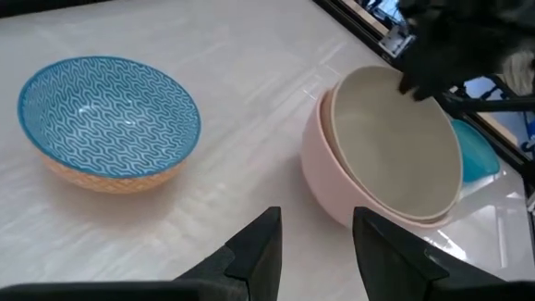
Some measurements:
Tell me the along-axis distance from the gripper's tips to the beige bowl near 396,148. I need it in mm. I'd say 264 mm.
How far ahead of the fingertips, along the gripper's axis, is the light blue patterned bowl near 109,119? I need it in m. 0.169 m more.
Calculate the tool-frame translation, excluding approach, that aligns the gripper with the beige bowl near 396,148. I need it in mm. To center the beige bowl near 396,148 on the tool axis, the gripper moves 122 mm to the right and 47 mm down.
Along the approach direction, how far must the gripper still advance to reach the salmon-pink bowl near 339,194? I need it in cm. That'd be 15.4 cm.
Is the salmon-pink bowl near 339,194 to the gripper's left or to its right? The salmon-pink bowl near 339,194? right.
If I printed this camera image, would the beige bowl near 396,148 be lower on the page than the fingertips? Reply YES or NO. NO.
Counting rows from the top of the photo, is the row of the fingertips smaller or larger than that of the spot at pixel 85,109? The row number is larger for the fingertips.
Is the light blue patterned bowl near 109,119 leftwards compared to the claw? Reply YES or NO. YES
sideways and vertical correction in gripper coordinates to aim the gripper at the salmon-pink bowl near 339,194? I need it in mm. The alignment correction needed for the salmon-pink bowl near 339,194 in gripper coordinates is 35 mm to the right and 59 mm down.
